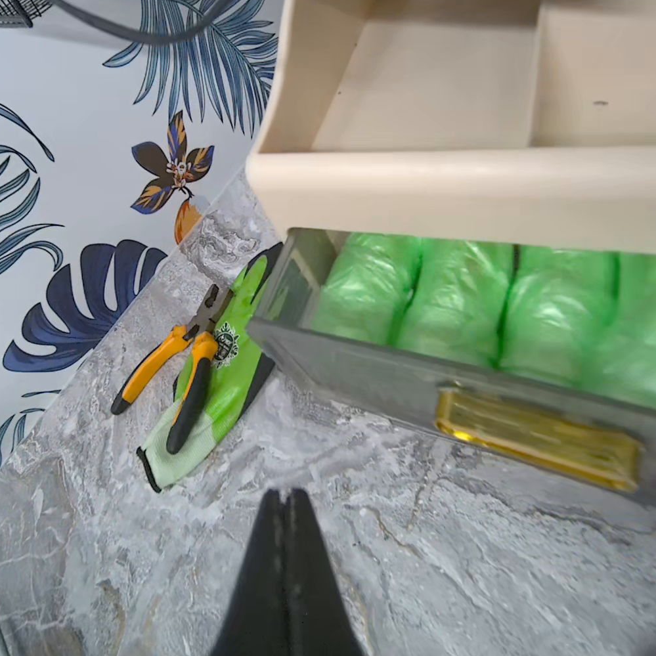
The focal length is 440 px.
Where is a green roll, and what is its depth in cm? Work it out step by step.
Position in the image: (450, 326)
Endpoints: (415, 289), (504, 306)
Apparent size = sqrt((504 - 415)**2 + (306 - 289)**2) = 91 px
Real size ~ 3.2 cm
Distance from the camera = focal length * real size / apparent size = 440 * 3.2 / 91 = 15.5 cm
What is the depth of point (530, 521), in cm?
27.6
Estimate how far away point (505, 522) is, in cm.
28.0
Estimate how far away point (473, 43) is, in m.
0.17
